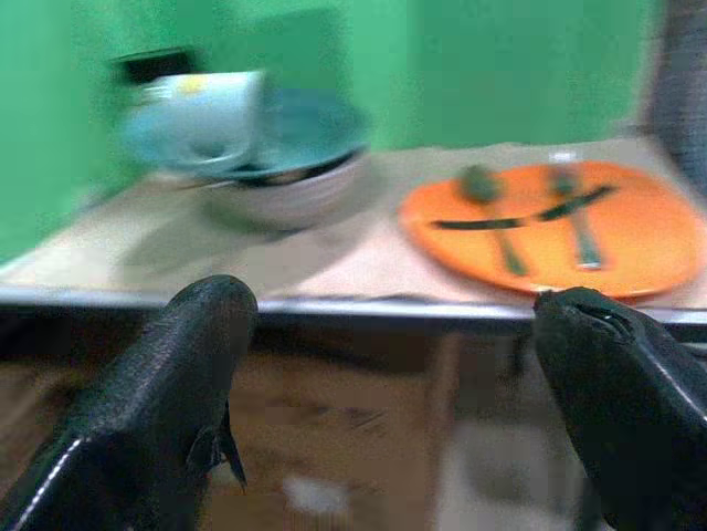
Query: What is the distance between the camera and the pale bowl at (288,194) (mm)?
Result: 355 mm
Query: I'd like the distance from the camera to pixel (582,321). Report lengths in mm.
Result: 82 mm
Query: Say the depth of the light mug at (204,105). Report lengths in mm.
Result: 324 mm
Query: Does pixel (654,366) lie beyond 110 mm of the camera?
Result: no
Query: I need to know if pixel (25,290) is closer than 190 mm to the camera.
Result: no
Query: Tell me the distance from the viewpoint to pixel (341,191). Report lengths in mm.
Result: 393 mm
